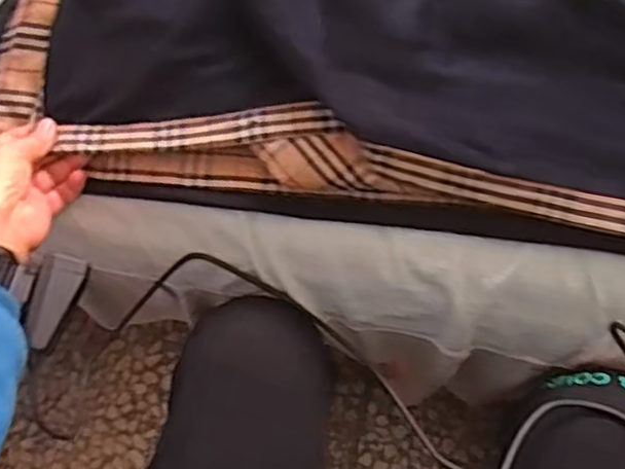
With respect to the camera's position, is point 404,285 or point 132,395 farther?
point 132,395

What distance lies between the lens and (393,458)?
0.957 meters

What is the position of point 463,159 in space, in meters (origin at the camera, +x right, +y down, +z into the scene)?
(0.111, -0.055, 0.492)

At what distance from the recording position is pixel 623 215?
0.482 m

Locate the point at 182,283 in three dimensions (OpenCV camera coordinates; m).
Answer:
(-0.114, 0.042, 0.618)

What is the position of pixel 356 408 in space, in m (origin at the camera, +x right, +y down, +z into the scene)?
(0.064, 0.245, 0.977)

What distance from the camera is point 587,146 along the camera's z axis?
1.595 ft

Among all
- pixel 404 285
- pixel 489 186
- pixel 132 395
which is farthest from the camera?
pixel 132 395

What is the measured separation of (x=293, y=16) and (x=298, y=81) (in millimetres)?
51

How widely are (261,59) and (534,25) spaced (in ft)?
0.683

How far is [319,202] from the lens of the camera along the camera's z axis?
0.537 m

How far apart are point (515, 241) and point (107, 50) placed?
0.356 meters

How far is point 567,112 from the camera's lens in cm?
48.8

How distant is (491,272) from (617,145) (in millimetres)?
131

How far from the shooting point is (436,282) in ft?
1.745

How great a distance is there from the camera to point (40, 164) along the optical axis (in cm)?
56.4

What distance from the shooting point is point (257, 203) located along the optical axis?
546 mm

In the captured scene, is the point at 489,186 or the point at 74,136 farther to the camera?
the point at 74,136

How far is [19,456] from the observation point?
39.45 inches

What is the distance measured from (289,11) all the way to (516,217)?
233mm

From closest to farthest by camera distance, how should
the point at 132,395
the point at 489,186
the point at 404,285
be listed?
1. the point at 489,186
2. the point at 404,285
3. the point at 132,395

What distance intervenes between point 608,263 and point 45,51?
484 mm

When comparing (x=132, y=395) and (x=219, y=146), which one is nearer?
(x=219, y=146)
